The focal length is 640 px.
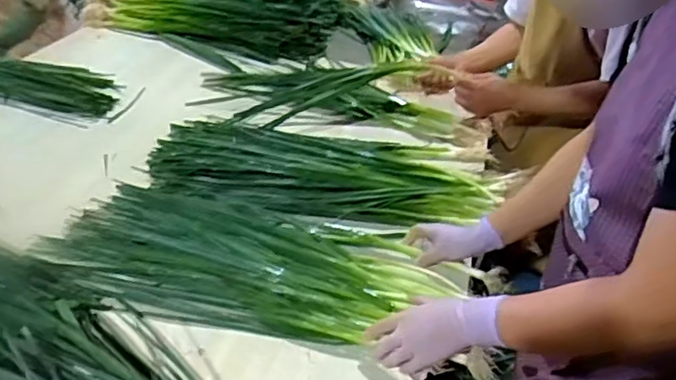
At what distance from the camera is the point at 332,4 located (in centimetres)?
234.0

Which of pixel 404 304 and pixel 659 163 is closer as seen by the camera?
pixel 659 163

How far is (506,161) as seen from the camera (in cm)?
168.8

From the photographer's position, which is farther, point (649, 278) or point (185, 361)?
point (185, 361)

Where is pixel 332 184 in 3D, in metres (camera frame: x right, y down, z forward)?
(-0.012, -0.011, 1.278)

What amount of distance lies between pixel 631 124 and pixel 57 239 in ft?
2.833

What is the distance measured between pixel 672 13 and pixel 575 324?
36.7 centimetres

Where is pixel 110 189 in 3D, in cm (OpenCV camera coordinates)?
(-43.3, -0.1, 121.4)

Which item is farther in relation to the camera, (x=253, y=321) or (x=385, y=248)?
(x=385, y=248)

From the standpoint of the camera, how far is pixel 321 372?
0.910 meters

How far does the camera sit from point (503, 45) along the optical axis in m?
1.612

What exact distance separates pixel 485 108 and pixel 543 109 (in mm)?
140

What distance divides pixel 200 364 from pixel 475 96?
831 millimetres

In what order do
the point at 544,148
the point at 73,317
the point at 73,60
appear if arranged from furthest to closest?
the point at 73,60, the point at 544,148, the point at 73,317

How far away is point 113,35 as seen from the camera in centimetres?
196.6

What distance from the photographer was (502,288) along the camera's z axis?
1.134 metres

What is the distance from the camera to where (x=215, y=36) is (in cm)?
198.9

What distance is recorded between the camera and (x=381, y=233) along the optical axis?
48.21 inches

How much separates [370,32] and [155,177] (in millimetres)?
1166

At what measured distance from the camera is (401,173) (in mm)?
1322

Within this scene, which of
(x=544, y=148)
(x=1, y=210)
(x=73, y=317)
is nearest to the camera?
(x=73, y=317)

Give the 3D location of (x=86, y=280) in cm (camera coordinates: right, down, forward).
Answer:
(-38.4, 13.8, 96.4)

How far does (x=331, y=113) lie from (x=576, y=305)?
1104mm
